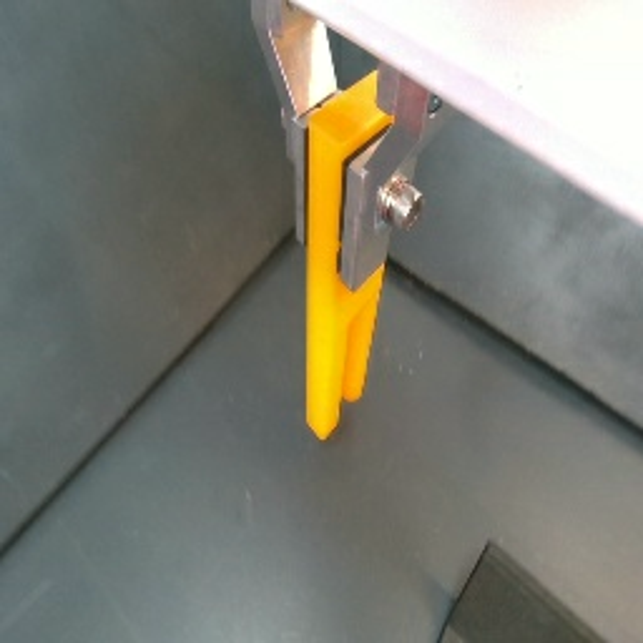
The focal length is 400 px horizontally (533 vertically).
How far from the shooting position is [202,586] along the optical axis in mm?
214

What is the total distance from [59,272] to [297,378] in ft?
0.512

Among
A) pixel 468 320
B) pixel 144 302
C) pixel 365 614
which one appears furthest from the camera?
pixel 468 320

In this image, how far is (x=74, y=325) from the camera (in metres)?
0.237

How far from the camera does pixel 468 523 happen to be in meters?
0.229

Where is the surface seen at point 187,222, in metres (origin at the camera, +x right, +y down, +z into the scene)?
(-0.090, -0.054, 0.279)

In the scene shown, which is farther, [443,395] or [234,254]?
[234,254]

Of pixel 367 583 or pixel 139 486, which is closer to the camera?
pixel 367 583

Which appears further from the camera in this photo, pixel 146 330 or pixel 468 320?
pixel 468 320

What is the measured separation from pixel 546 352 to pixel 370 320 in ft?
0.475

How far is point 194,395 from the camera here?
269mm

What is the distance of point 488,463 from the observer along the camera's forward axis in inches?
9.68

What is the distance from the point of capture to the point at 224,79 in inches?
11.70

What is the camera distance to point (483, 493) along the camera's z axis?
0.237 m

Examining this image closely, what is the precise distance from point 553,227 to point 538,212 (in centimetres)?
1.2

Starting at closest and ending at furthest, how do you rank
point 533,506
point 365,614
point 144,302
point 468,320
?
point 365,614, point 533,506, point 144,302, point 468,320

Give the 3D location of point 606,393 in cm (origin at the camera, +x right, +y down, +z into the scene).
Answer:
(18.9, 3.3, 25.1)

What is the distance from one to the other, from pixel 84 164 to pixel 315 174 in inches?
7.15

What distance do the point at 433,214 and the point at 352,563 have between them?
19.5 centimetres

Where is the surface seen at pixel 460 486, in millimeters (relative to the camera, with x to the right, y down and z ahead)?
(90, 74, 239)

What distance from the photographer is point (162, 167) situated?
0.883 ft

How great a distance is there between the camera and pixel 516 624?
183 mm

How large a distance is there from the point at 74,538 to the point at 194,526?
0.227 feet
